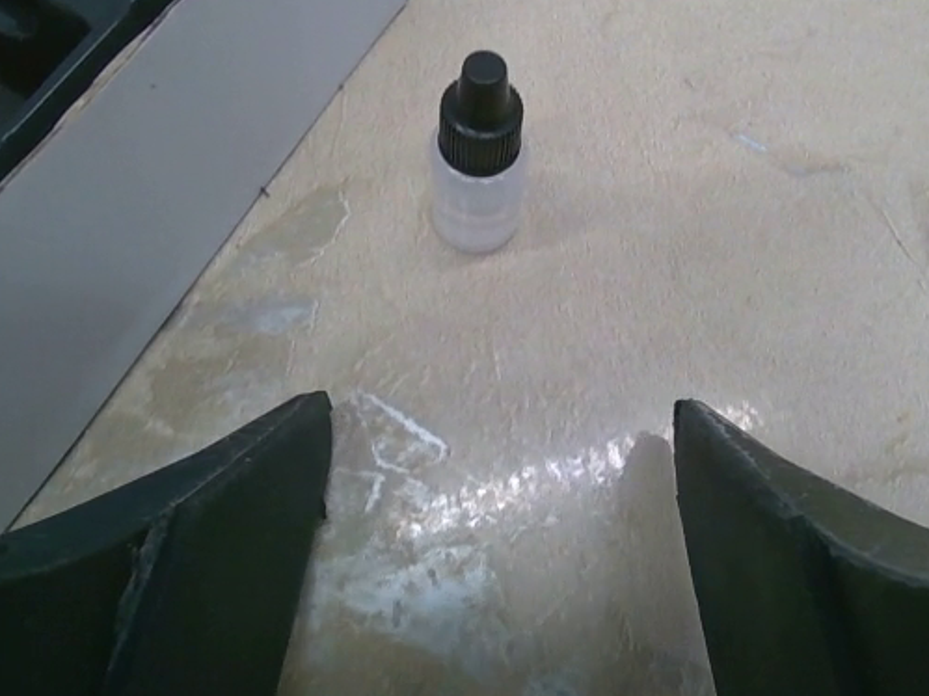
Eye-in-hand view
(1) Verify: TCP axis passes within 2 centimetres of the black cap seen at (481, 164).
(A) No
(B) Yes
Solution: (A) No
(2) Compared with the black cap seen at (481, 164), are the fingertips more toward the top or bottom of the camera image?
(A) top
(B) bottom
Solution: (B) bottom
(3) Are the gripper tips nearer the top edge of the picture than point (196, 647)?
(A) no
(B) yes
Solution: (B) yes
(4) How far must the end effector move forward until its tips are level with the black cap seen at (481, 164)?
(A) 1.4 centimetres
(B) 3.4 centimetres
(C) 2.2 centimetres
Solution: (B) 3.4 centimetres
